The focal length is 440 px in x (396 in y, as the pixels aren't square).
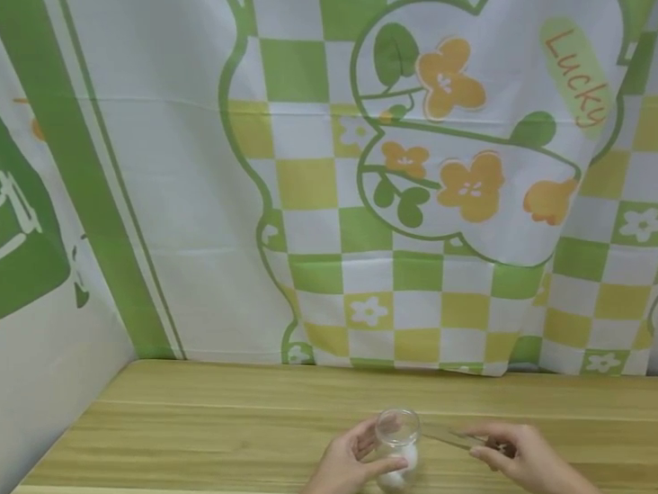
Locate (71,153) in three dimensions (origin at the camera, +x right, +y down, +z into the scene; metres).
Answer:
(-0.314, -0.127, 0.644)

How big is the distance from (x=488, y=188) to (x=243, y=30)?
330 millimetres

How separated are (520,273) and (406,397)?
0.279m

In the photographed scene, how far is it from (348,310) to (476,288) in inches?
7.60

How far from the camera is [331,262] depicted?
2.067 ft

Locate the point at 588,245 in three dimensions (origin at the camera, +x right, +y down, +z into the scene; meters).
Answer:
(0.366, -0.005, 0.572)

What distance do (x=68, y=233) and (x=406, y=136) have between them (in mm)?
487

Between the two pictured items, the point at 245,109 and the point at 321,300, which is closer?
the point at 245,109

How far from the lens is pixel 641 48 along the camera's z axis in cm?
45.2

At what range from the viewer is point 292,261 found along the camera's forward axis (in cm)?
63.3

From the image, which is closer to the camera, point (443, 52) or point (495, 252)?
point (443, 52)

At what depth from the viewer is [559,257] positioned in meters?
0.607

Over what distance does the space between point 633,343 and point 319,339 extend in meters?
0.508

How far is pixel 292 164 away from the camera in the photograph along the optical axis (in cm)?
57.4

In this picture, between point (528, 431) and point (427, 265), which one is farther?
point (427, 265)

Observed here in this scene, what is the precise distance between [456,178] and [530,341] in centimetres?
37.2

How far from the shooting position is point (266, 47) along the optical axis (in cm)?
53.7

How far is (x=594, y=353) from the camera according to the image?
25.17 inches

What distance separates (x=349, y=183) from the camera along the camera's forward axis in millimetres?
589

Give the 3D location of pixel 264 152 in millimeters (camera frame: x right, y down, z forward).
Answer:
(-73, -123, 560)

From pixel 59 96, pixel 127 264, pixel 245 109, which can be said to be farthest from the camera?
pixel 127 264

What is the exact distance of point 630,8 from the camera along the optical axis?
40.0 cm

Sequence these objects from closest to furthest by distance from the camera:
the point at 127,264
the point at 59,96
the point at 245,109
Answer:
the point at 245,109 → the point at 59,96 → the point at 127,264
